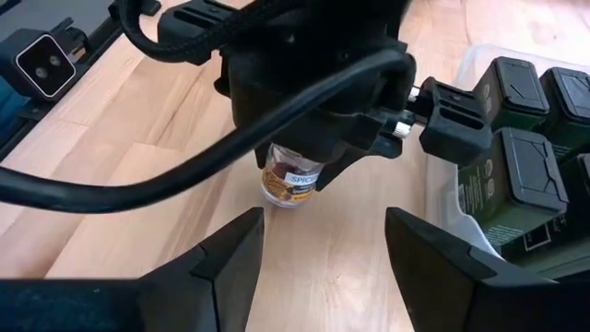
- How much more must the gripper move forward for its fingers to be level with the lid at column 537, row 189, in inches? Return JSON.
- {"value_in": 2.1}
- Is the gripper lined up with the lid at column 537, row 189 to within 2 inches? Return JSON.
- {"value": false}
